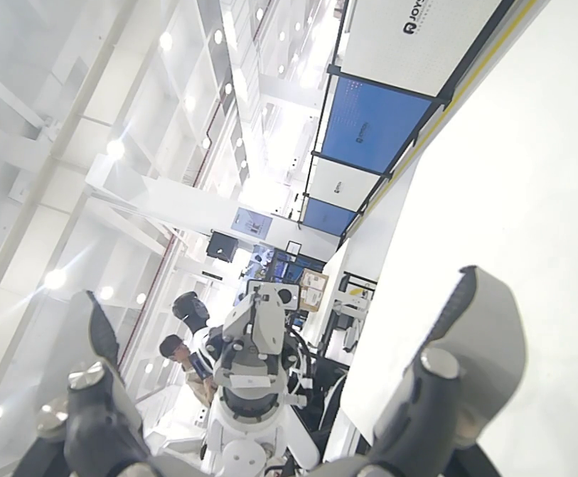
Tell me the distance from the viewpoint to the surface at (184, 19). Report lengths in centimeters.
747.5 cm
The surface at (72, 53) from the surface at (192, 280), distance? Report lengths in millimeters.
5429 mm
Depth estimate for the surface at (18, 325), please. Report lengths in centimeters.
524.9 cm
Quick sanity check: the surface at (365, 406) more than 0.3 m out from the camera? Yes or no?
yes
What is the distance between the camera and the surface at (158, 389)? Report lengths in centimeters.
833.3 cm
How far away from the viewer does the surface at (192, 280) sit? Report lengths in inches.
336.7 in
